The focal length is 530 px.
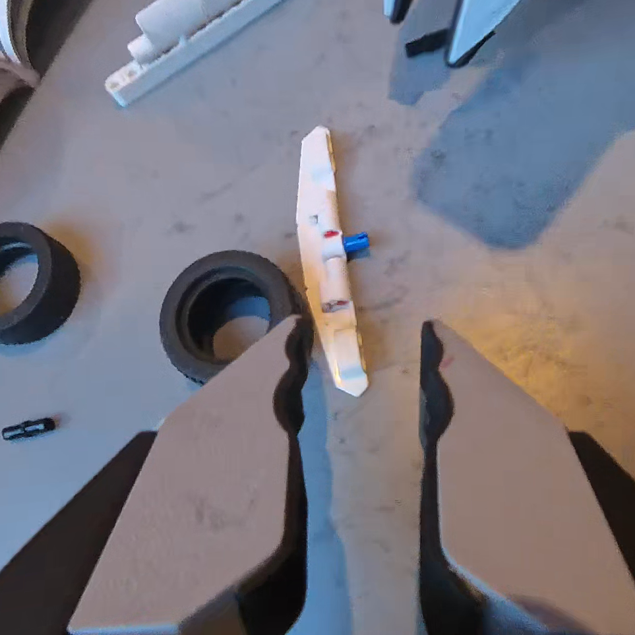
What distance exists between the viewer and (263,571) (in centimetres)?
6.7

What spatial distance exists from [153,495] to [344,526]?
0.086 m

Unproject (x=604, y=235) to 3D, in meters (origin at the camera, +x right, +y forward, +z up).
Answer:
(0.091, 0.162, 0.024)

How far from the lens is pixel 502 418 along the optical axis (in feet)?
0.304

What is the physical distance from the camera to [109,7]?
0.820 feet

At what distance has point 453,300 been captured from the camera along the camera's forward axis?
16.8 centimetres

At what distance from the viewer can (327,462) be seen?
0.526 ft

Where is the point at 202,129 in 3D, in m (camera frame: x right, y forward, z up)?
(-0.041, 0.216, 0.068)

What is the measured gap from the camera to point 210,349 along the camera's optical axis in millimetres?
180

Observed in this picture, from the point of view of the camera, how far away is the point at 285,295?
158 mm

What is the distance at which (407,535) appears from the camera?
147 millimetres

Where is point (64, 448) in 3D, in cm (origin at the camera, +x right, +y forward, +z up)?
(-8.4, 18.5, -4.6)

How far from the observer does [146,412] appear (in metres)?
0.182
